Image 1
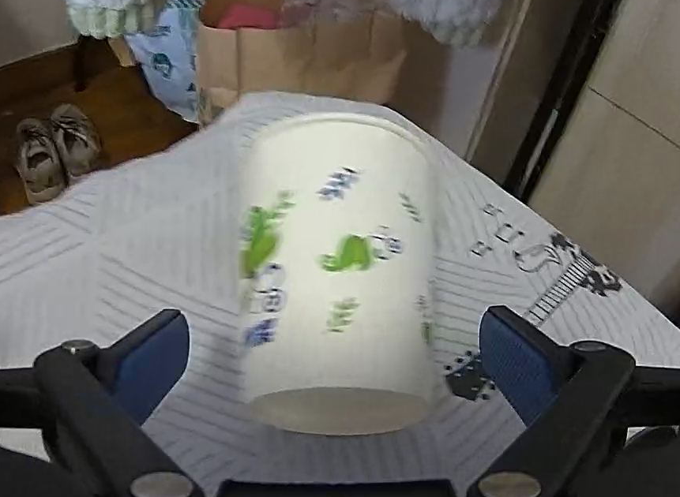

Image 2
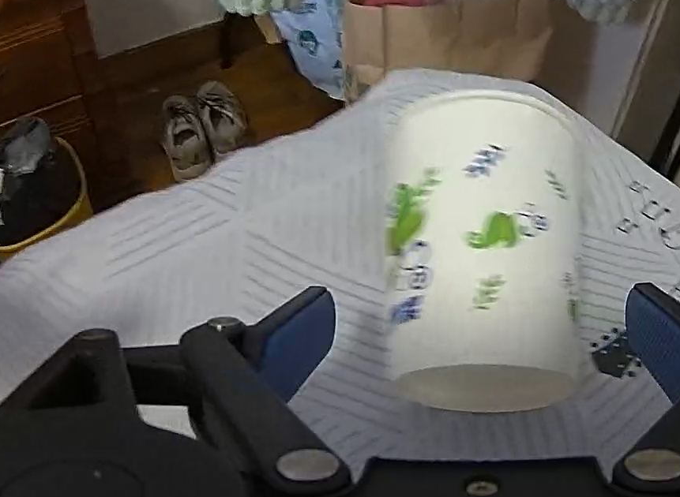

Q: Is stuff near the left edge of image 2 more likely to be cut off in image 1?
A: yes
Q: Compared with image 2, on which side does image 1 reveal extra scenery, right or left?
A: right
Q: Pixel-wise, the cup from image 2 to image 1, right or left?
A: left
